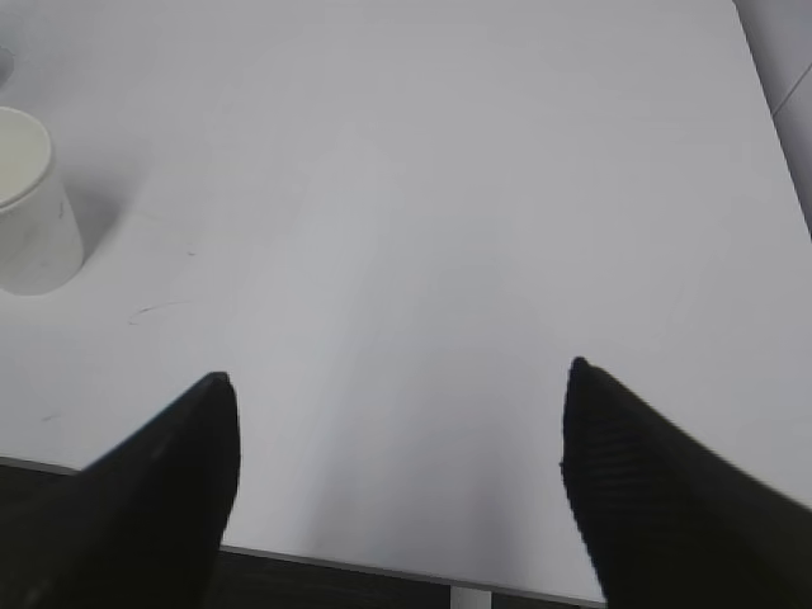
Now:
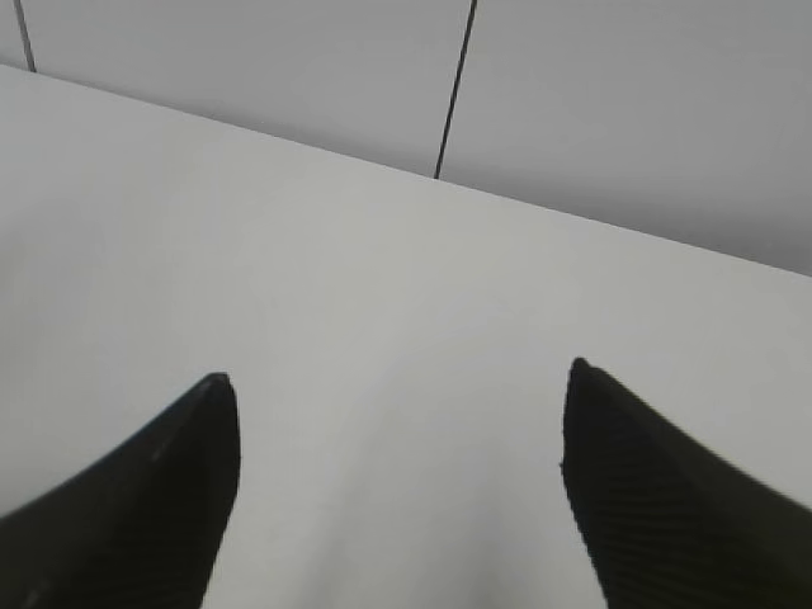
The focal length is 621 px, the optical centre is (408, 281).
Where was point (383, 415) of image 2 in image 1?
[339, 99]
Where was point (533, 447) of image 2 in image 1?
[454, 112]
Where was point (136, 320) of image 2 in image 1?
[131, 47]
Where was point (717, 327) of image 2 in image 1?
[604, 28]
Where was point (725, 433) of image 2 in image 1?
[600, 95]
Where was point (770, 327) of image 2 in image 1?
[647, 25]
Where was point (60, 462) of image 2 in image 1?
[102, 137]
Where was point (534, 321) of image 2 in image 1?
[456, 32]
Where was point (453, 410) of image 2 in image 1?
[393, 93]
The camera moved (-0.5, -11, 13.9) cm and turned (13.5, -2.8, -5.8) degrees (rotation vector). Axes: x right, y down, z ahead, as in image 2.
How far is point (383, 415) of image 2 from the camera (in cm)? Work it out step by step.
In image 1: (339, 99)
Lens distortion: small
With the camera's turn undone = (339, 99) rotated by (-13.5, 2.8, 5.8) degrees = (382, 246)
Shift in y = 246 - 415 = -169 px
Pixels from centre = 246 - 281 = -35 px
Depth = (focal length × move down - pixels from centre × move ahead) / shift = (621 × (-11) - (-35) × 13.9) / (-169) = (-6831 - (-486.5)) / (-169) = -6344.5 / (-169) = 37.5 cm
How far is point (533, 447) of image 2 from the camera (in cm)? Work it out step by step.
In image 1: (454, 112)
Lens distortion: small
With the camera's turn undone = (454, 112) rotated by (-13.5, 2.8, 5.8) degrees = (492, 268)
Shift in y = 268 - 447 = -179 px
Pixels from centre = 268 - 281 = -13 px
Depth = (focal length × move down - pixels from centre × move ahead) / shift = (621 × (-11) - (-13) × 13.9) / (-179) = (-6831 - (-180.7)) / (-179) = -6650.3 / (-179) = 37.2 cm
